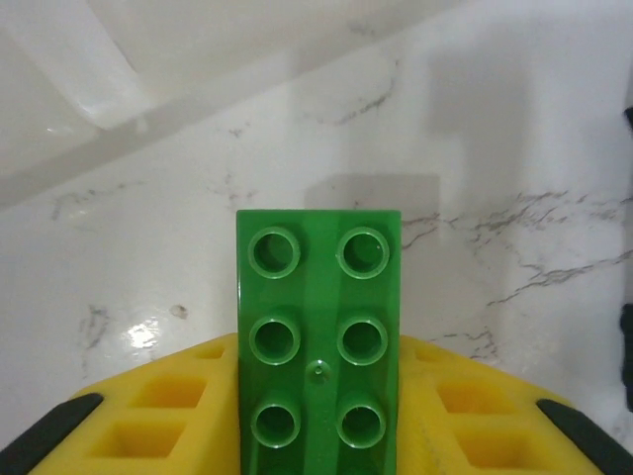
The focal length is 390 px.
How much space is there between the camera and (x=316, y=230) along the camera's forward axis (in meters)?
0.07

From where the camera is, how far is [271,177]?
11.5 centimetres

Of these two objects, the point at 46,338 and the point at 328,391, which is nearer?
the point at 328,391

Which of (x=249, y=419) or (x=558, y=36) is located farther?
(x=558, y=36)

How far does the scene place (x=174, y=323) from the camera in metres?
0.12

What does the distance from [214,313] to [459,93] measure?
0.10 meters

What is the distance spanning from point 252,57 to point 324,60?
0.02 m

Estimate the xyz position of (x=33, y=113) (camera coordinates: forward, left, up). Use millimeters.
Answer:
(113, 83, 36)

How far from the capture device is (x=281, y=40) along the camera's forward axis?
0.376 feet

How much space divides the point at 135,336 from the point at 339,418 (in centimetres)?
7.3

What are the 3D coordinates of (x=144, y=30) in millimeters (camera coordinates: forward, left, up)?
(114, 51, 61)

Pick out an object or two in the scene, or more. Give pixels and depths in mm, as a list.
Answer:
- white marble table [514, 148]: 116 mm

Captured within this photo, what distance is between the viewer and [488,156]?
116 millimetres

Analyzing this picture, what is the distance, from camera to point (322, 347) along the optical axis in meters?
0.08

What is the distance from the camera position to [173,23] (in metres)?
0.11

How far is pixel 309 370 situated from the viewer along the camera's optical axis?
0.250ft

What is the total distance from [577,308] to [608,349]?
0.02m
